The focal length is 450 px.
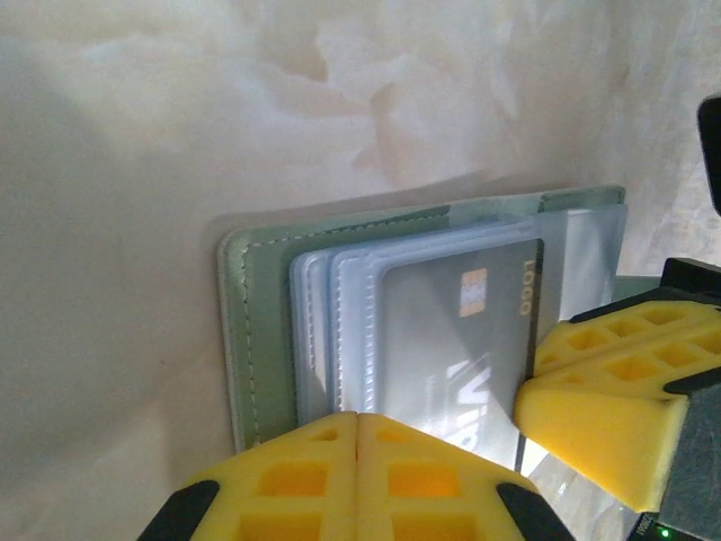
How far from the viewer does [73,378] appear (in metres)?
0.065

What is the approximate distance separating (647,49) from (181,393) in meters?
0.219

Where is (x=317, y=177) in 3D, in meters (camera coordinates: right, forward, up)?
(-0.007, 0.086, 0.019)

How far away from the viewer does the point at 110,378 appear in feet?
0.223

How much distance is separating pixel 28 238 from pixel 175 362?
29 mm

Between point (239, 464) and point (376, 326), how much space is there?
3.6 centimetres

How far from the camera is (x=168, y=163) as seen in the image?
0.067 m

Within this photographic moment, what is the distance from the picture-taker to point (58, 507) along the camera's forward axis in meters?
0.067

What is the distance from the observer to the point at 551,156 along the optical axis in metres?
0.147

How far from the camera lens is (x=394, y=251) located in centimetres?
8.9

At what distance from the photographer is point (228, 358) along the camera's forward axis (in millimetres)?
79

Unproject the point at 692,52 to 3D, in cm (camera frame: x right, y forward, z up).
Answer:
(17.3, 22.4, 11.3)

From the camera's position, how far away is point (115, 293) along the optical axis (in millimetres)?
66

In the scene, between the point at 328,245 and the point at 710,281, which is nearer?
the point at 328,245

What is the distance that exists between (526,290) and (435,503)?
76 mm

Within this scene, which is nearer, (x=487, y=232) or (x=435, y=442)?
(x=435, y=442)

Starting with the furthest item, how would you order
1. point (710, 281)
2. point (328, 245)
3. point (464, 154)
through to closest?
point (710, 281) > point (464, 154) > point (328, 245)

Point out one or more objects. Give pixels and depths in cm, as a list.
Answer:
- card holder (254,339): 7.9 cm
- grey credit card (451,339): 10.4 cm
